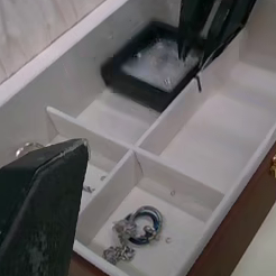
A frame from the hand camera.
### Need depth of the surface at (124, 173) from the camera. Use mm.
around 274 mm

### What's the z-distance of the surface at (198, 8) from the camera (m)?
around 0.289 m

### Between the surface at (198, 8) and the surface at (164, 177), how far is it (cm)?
around 11.5 cm

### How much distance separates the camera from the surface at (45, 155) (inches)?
around 3.6 in

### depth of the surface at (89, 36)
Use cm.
around 32.4 cm

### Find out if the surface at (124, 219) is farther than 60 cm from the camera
no

